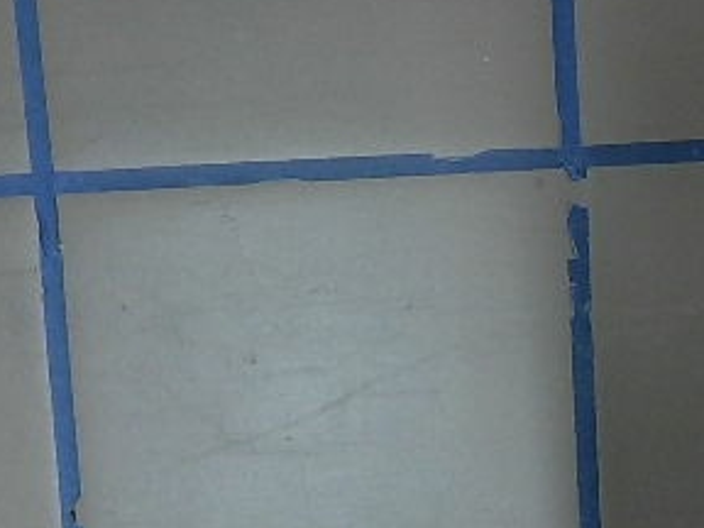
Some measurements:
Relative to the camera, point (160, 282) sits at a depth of 53.8 cm.
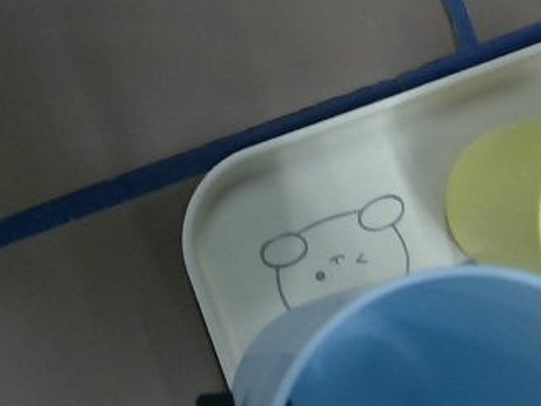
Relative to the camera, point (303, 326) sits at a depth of 16.9 cm.
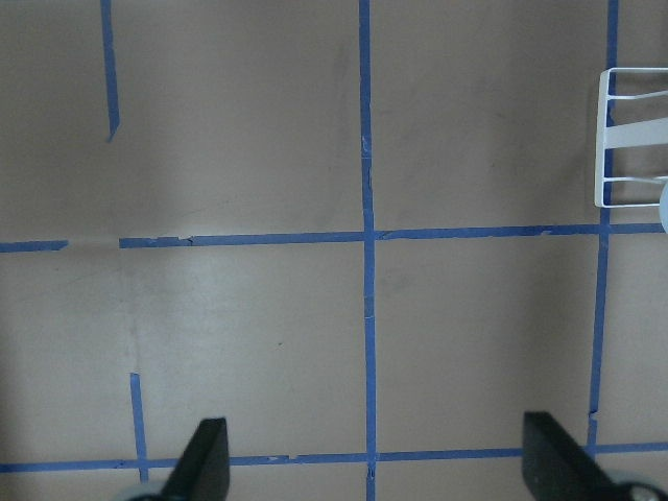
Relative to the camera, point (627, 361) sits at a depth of 51.4 cm.
